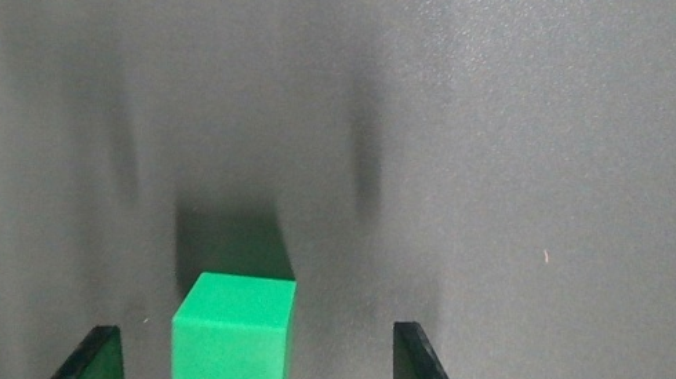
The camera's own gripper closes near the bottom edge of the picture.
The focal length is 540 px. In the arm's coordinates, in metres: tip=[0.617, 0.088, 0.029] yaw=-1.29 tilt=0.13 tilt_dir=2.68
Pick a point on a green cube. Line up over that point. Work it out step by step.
Green cube: pixel (233, 350)
Going straight down, the gripper lands at: (259, 365)
Offset right in the picture ≈ -0.008 m
Offset up in the picture ≈ 0.005 m
Picture right, in the arm's axes = (cos(yaw), sin(yaw)) = (cos(-1.29), sin(-1.29)) = (0.277, -0.961)
Picture up, in the arm's axes = (-sin(yaw), cos(yaw)) = (0.961, 0.277)
Move = offset right · picture right + offset up · picture up = -0.008 · (0.277, -0.961) + 0.005 · (0.961, 0.277) = (0.003, 0.009) m
New position = tip + move = (0.617, 0.088) + (0.003, 0.009) = (0.620, 0.097) m
Length of the move = √(0.003² + 0.009²) = 0.009 m
Lined up already (within 0.02 m)? 0.009 < 0.02, so yes
